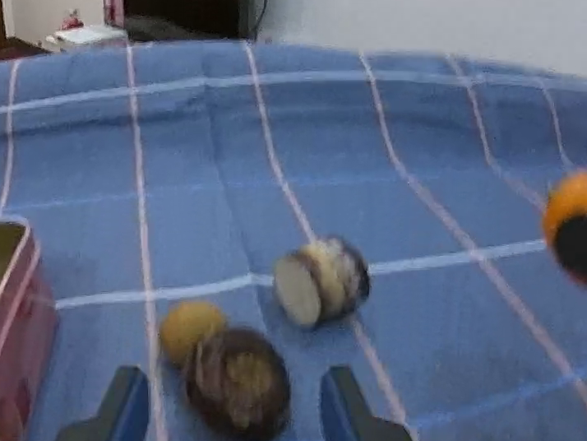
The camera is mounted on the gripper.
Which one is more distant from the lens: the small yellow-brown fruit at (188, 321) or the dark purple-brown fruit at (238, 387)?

The small yellow-brown fruit

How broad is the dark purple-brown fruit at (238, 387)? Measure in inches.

Approx. 1.4 inches

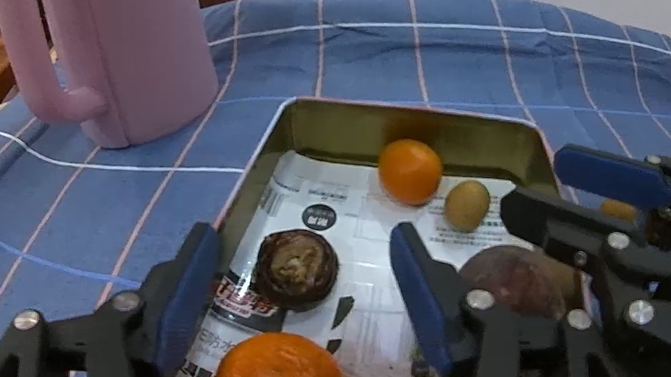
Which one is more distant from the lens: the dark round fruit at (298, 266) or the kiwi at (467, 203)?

The kiwi

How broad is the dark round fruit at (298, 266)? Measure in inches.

Approx. 1.4 inches

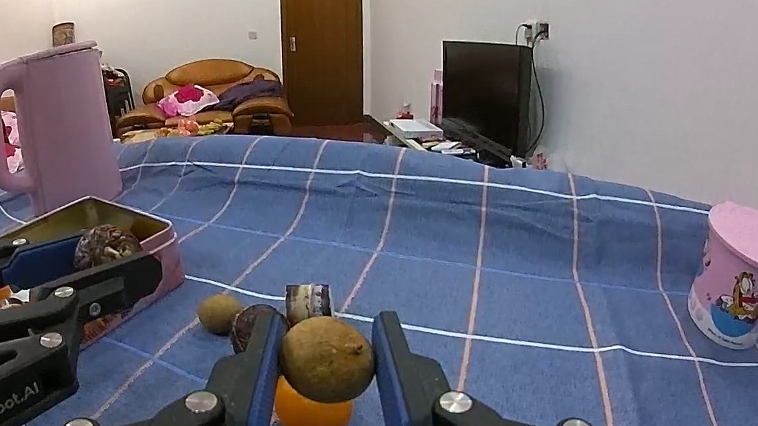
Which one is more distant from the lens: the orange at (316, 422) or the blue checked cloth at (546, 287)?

The blue checked cloth

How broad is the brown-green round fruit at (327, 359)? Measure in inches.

Approx. 1.0 inches

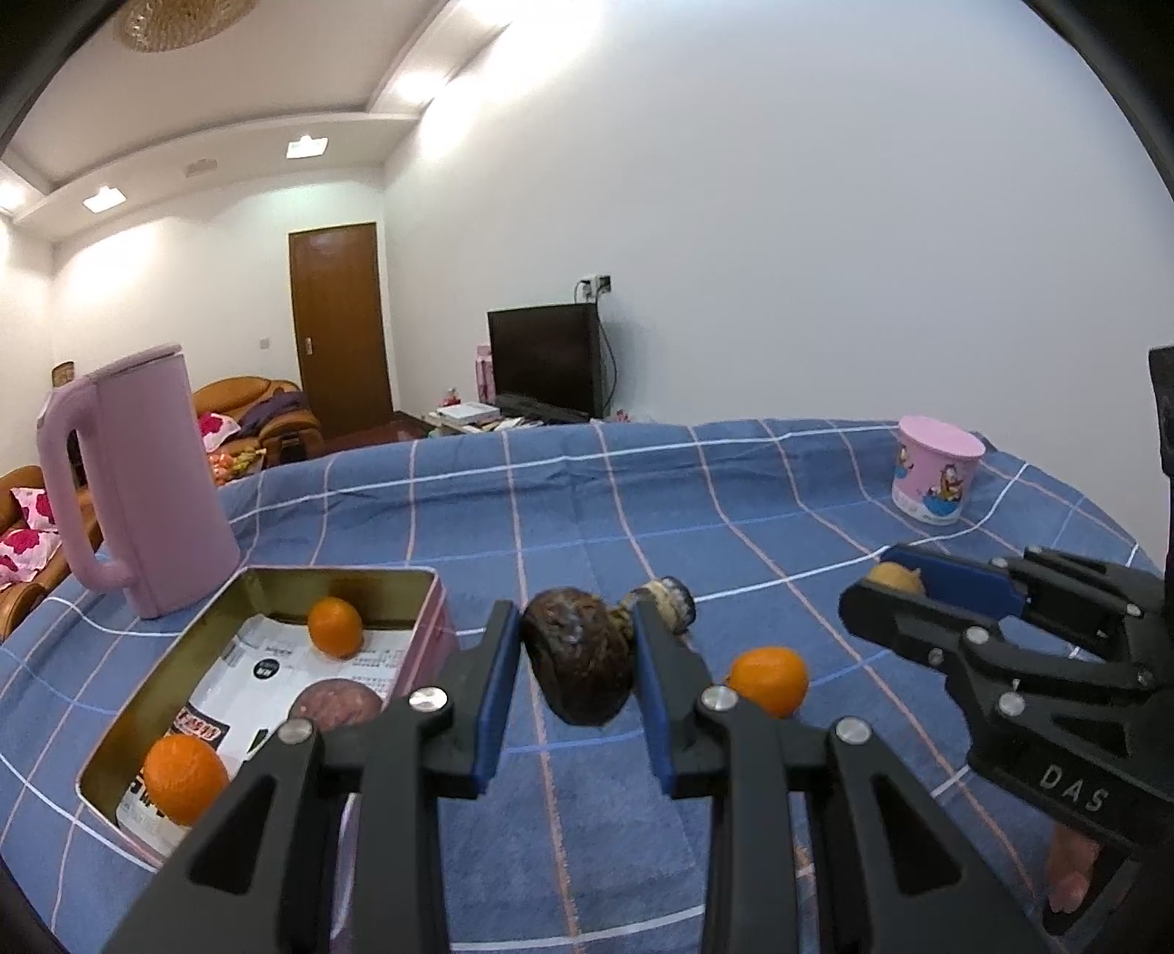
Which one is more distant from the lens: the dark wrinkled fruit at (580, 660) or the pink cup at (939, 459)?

The pink cup

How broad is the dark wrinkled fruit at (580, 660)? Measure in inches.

Approx. 0.9 inches

